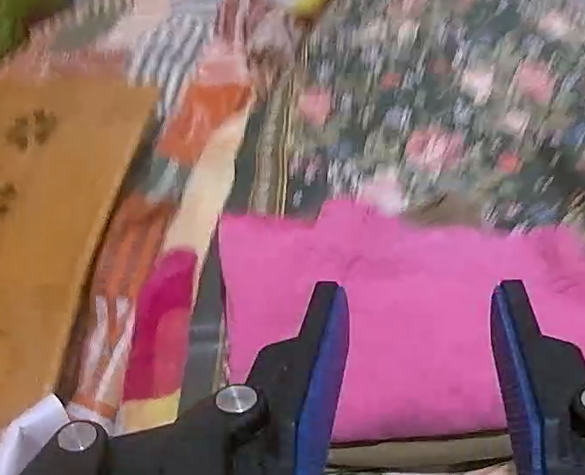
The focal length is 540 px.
**Question:** Of the spot at pixel x=158, y=124 and the pink pants at x=420, y=299, which has the smaller depth?
**Answer:** The pink pants at x=420, y=299.

**Question:** Looking at this photo, what's the depth of the spot at pixel x=469, y=268?
**Answer:** 34.6 cm.

**Question:** Please report the distance between the lens and the spot at pixel x=236, y=107.
**Answer:** 79.4 cm.

**Question:** Pick the farther one: the spot at pixel x=369, y=295 or the spot at pixel x=262, y=53.
**Answer:** The spot at pixel x=262, y=53.

**Question:** Depth estimate for the spot at pixel x=531, y=44, please.
**Answer:** 58.5 cm.

**Question:** Give me the range from the camera to the spot at pixel x=567, y=357.
**Answer:** 8.8 cm.

